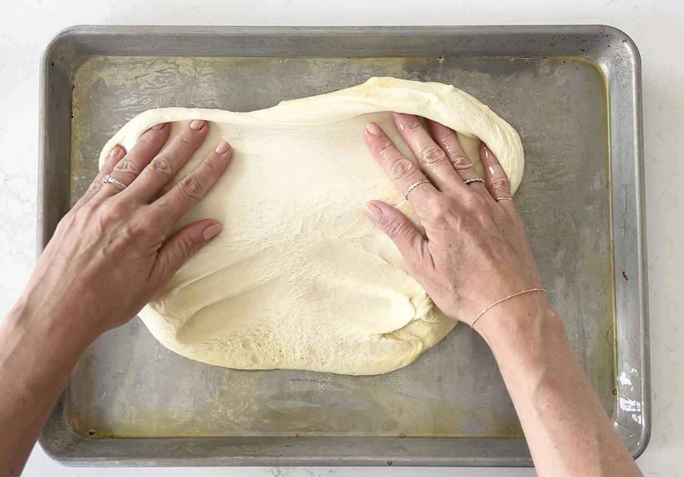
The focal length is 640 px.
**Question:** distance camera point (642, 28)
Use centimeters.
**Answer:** 52.1 cm

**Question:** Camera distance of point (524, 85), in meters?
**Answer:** 0.502 m

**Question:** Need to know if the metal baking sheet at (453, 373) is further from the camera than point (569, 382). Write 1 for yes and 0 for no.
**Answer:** 1

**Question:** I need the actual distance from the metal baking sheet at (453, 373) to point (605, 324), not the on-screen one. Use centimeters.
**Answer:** 12.4 cm

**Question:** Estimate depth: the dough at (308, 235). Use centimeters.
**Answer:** 45.3 cm

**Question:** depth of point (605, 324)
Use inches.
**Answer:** 19.5 in

